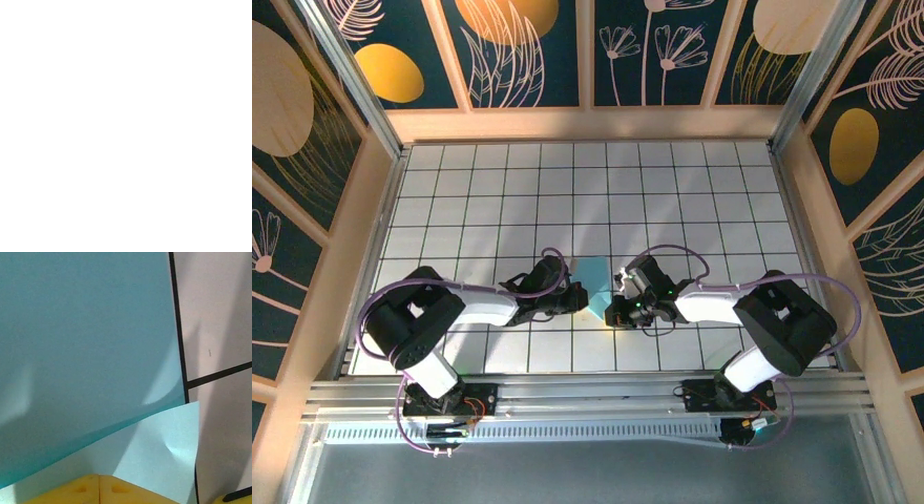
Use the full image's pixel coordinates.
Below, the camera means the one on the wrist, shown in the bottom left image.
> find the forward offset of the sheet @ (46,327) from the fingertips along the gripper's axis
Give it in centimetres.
Around 1.8 centimeters forward.
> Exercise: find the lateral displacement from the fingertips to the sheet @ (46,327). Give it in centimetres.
That's 1.6 centimeters to the left.
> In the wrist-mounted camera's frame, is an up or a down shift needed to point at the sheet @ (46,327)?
Up from the camera's view.
